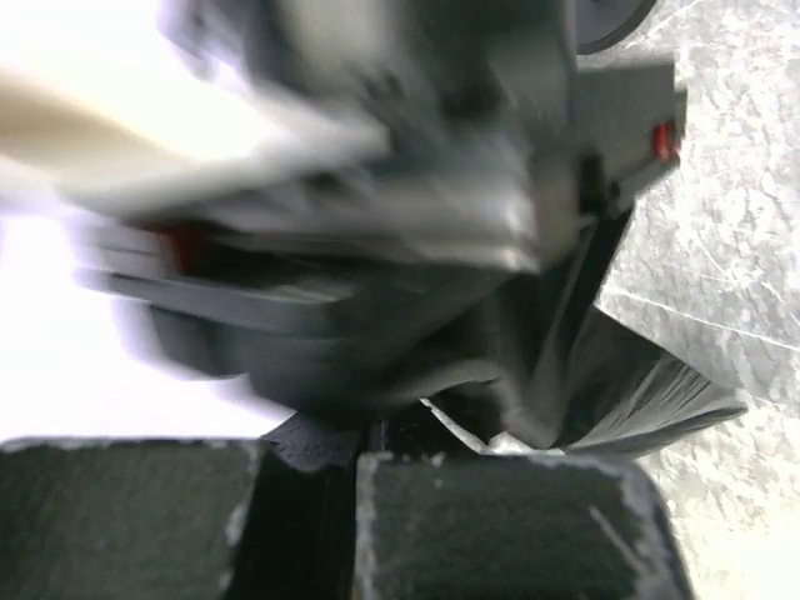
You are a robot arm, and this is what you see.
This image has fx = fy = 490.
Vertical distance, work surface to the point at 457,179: 15.6 inches
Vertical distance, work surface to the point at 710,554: 0.0 inches
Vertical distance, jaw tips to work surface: 12.8 inches
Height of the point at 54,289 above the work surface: 13.3 inches
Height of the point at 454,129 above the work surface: 15.7 inches
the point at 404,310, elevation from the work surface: 15.3 inches
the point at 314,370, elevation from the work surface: 15.5 inches
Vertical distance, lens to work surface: 16.8 inches
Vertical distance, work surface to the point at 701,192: 0.0 inches
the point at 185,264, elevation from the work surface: 16.0 inches
